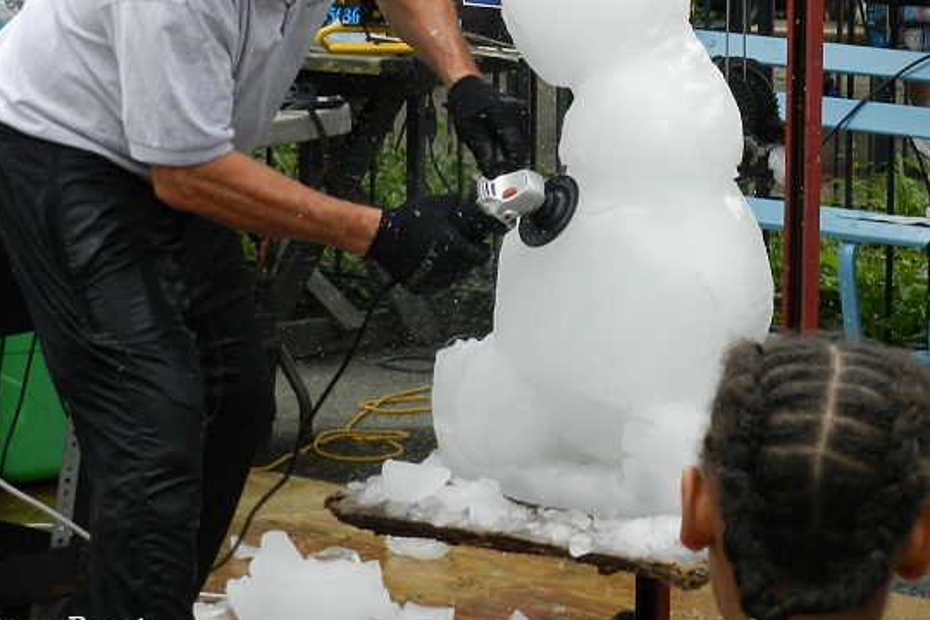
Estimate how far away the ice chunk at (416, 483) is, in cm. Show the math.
Endpoints: (370, 478), (450, 477)
Real size ≈ 15.0 cm
Size in the image = √((450 − 370)² + (478 − 477)²) = 80 px
Focal length ≈ 2020 px
Depth = focal length × real size / size in the image = 2020 × 15.0 / 80 = 378.8 cm
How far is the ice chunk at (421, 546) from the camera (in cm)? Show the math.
Endpoints: (385, 543), (449, 550)
Real size ≈ 15.6 cm
Size in the image = √((449 − 385)² + (550 − 543)²) = 64 px
Depth = focal length × real size / size in the image = 2020 × 15.6 / 64 = 492.4 cm
